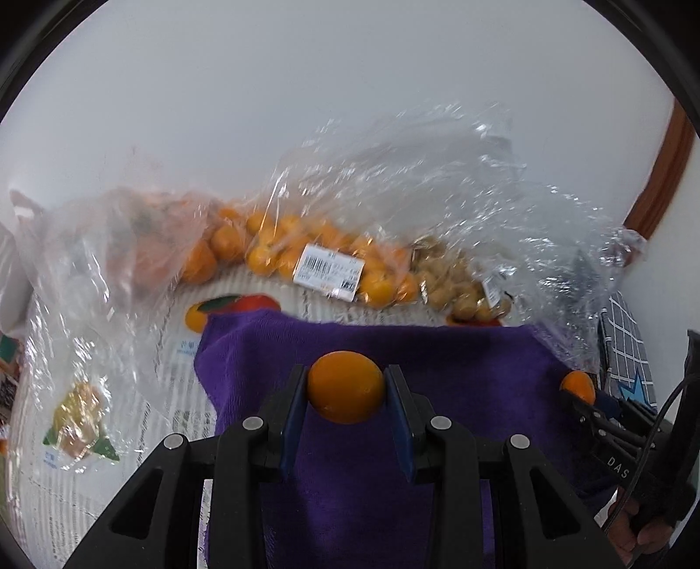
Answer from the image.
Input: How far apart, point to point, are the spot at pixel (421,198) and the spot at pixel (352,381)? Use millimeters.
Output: 223 millimetres
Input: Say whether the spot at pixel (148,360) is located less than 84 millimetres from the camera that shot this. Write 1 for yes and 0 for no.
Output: 0
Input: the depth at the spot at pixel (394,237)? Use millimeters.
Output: 265 millimetres
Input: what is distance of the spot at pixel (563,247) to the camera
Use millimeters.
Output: 220 millimetres
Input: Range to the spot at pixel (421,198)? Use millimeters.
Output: 258 millimetres
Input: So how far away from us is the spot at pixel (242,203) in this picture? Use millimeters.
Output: 249 millimetres
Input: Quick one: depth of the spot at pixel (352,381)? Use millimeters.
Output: 100 millimetres
